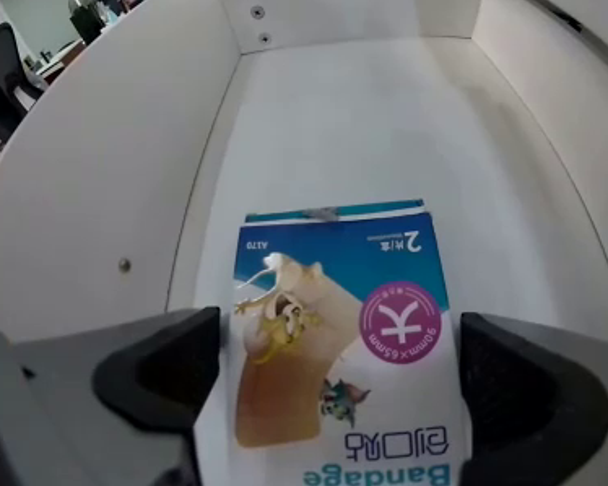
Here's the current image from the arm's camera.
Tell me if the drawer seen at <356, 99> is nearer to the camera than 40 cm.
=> yes
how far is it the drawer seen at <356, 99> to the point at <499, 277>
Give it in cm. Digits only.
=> 16.3
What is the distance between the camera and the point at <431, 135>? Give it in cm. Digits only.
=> 14.6
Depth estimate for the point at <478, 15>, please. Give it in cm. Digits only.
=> 15.6
